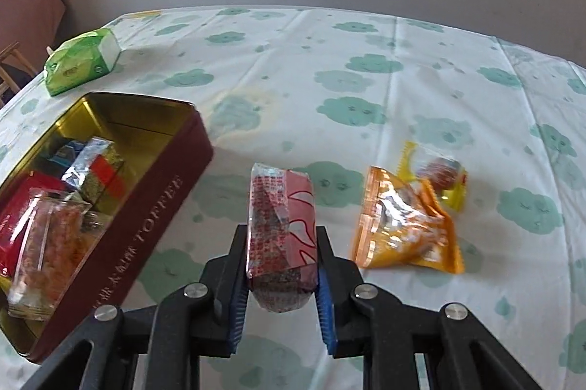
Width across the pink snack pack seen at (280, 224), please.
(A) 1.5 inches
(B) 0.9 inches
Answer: B
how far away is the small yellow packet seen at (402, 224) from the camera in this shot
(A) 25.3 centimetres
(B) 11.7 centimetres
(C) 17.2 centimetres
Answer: C
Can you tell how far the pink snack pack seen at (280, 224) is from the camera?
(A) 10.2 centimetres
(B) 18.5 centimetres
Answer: A
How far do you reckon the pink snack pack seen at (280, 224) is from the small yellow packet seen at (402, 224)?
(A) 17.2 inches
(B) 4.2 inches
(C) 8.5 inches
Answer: B
